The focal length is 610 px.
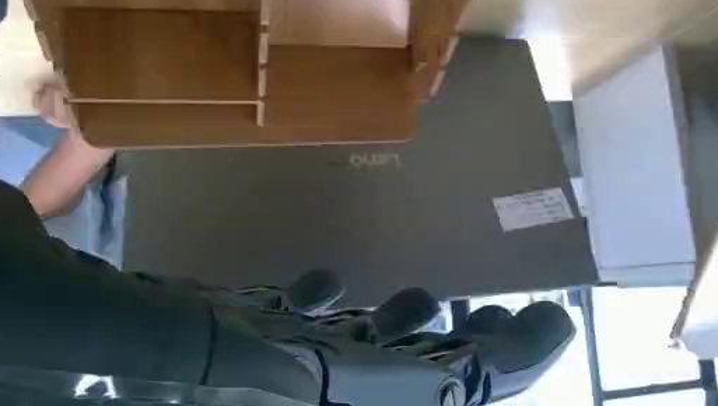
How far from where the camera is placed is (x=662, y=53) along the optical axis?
2.013 feet

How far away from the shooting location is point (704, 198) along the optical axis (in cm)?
61.8

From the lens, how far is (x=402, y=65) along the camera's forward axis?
0.368 meters

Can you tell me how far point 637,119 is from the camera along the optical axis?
66.5 cm

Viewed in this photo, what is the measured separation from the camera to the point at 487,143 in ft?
1.662

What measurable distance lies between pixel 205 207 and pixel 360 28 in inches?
7.28

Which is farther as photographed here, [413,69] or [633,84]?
[633,84]

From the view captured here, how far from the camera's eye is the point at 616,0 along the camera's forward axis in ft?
1.653

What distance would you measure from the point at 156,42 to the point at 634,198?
0.561 meters

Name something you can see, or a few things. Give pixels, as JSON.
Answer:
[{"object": "box", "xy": [263, 32]}]

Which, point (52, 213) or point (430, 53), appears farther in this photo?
point (52, 213)

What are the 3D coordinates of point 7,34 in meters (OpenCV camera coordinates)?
(-0.284, -0.137, 0.499)

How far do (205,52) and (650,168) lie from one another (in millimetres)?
520

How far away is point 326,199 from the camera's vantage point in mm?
469

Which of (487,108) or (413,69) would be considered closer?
(413,69)

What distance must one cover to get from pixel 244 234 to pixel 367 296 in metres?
0.100

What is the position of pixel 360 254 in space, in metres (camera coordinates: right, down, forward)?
(0.002, 0.037, 0.452)

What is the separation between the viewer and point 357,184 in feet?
1.566
